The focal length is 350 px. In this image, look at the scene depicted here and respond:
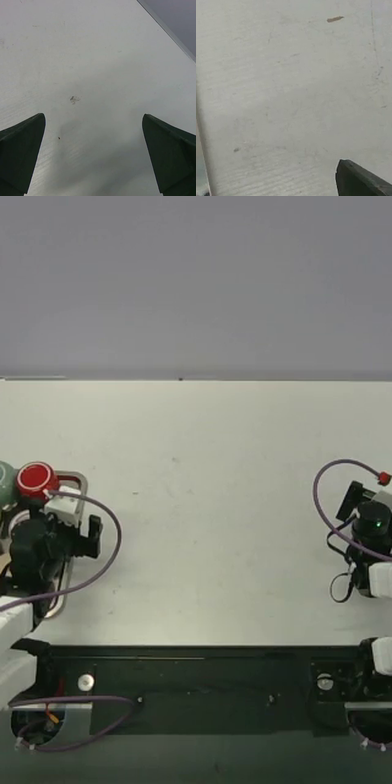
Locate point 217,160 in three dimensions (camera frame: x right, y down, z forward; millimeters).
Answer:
(-50, 41, 219)

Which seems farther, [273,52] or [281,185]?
[273,52]

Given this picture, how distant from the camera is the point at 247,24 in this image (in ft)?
0.87

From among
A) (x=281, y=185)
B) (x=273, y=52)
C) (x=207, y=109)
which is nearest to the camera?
(x=281, y=185)

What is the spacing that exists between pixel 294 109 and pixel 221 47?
0.07 meters

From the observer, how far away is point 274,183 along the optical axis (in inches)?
8.41

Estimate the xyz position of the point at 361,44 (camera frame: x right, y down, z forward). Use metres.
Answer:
(0.048, -0.038, 0.259)

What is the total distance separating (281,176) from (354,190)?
9.7 cm

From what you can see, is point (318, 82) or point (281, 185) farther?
point (318, 82)

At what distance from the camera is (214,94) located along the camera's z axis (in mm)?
239

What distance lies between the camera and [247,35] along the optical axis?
0.26m

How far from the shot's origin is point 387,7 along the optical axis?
273 mm

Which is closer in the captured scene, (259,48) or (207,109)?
(207,109)

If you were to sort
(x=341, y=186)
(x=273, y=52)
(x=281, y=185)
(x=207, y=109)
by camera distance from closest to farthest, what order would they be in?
(x=341, y=186) < (x=281, y=185) < (x=207, y=109) < (x=273, y=52)

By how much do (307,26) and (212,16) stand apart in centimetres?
7.4

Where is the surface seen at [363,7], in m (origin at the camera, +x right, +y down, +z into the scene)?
(0.051, -0.068, 0.273)

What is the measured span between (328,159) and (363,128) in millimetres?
31

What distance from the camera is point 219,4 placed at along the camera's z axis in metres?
0.27

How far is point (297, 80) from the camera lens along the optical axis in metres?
0.24

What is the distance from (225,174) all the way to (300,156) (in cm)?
5.0

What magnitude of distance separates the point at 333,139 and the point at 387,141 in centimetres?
3.4

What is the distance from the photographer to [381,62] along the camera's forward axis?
25.2 centimetres

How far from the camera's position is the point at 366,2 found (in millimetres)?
275
